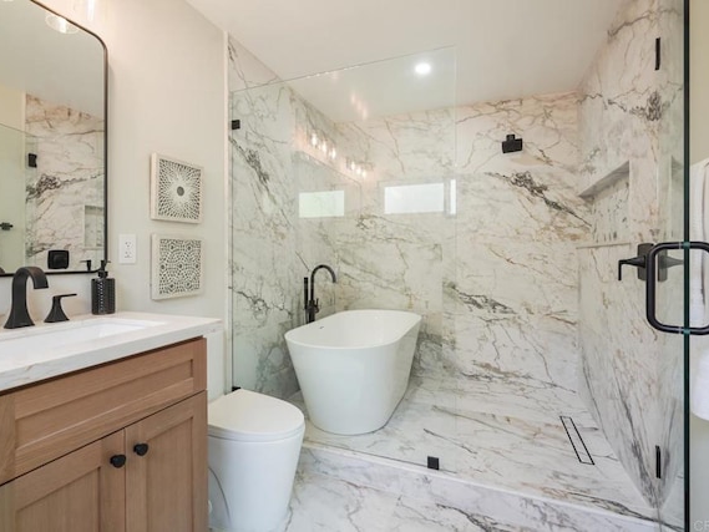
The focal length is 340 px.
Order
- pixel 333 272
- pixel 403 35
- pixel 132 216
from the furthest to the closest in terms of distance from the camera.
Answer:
1. pixel 333 272
2. pixel 403 35
3. pixel 132 216

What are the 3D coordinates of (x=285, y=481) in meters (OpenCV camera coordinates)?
(-0.30, 0.95, 1.50)

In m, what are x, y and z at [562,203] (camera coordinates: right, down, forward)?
(1.68, -0.50, 2.84)

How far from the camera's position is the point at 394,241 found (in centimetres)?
286

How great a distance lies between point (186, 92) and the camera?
1801mm

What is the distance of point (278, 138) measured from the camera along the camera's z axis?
2.61m

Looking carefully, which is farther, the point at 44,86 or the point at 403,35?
the point at 403,35

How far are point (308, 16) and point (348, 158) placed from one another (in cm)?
125

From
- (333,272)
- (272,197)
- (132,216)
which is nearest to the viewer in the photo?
(132,216)

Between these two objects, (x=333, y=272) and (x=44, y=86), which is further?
(x=333, y=272)

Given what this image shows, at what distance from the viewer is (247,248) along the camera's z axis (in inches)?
89.7

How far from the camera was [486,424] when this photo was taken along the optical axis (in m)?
2.36

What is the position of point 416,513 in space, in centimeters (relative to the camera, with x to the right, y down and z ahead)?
(30, 119, 166)

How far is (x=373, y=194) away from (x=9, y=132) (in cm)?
228

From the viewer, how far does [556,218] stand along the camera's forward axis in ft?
9.37

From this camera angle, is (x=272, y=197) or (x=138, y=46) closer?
(x=138, y=46)

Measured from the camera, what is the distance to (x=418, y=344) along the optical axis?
2742 mm

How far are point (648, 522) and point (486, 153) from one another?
2.56 metres

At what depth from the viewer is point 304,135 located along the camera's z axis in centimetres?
284

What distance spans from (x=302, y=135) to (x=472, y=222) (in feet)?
5.41

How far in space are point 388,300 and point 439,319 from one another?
44 centimetres

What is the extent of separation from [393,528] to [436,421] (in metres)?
0.84

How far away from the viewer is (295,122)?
2.75m
